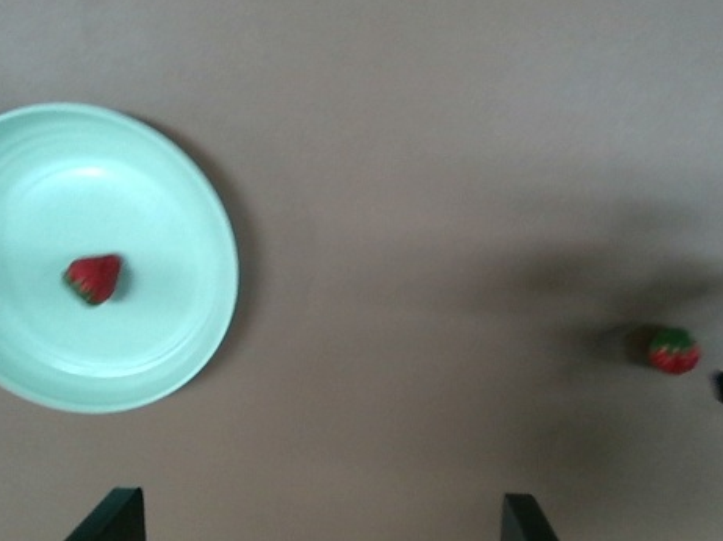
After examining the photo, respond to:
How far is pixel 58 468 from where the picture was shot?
446mm

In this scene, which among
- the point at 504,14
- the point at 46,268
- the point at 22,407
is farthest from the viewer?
the point at 22,407

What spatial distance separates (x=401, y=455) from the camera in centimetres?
44.9

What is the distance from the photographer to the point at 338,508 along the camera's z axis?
45.9cm

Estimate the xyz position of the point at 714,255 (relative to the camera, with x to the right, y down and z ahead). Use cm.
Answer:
(24.4, -1.0, 41.7)

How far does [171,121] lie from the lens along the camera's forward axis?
0.39 m

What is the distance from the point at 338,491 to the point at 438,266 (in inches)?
7.46

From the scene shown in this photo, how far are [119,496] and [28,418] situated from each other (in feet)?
1.16

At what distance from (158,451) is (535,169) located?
33.5 cm

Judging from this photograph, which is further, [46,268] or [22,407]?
[22,407]

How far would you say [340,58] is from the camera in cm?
38.0

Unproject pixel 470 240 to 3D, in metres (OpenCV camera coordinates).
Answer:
(0.073, -0.020, 0.410)

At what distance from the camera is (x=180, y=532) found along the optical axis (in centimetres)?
46.1

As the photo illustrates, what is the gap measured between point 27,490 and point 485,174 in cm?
40.9

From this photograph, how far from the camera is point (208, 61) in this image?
379 mm

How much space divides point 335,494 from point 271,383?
10.3cm

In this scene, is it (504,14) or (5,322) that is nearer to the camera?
(504,14)

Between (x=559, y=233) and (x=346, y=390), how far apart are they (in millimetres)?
184

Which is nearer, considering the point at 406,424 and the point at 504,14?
the point at 504,14

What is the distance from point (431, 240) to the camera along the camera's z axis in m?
0.41

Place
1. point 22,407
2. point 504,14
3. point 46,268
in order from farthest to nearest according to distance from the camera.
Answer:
point 22,407 → point 46,268 → point 504,14

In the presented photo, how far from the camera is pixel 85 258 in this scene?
1.267 ft

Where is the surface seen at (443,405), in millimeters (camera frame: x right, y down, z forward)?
(60, 99, 439)
